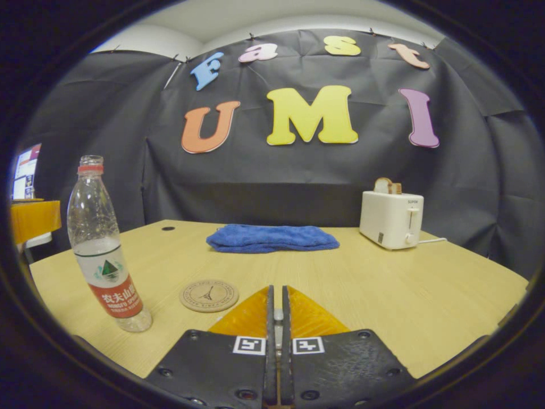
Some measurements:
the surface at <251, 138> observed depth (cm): 80.2
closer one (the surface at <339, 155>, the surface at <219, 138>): surface at <339, 155>
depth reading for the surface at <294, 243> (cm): 48.1
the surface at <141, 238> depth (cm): 54.3
